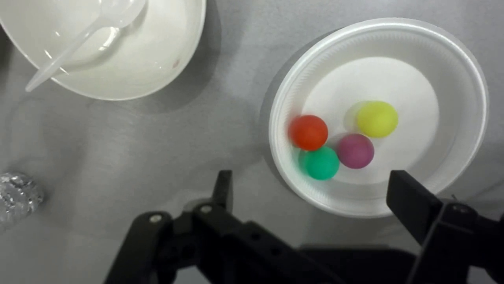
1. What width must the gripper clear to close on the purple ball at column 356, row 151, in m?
My estimate is 0.038 meters.
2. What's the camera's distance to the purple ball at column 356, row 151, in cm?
The depth is 30.8 centimeters.
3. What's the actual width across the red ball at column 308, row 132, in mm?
43 millimeters wide.
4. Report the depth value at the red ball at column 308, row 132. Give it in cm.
29.8 centimeters or so.
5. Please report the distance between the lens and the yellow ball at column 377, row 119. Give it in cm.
30.0 centimeters, roughly.
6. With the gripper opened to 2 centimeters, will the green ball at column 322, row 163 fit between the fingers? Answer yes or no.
No.
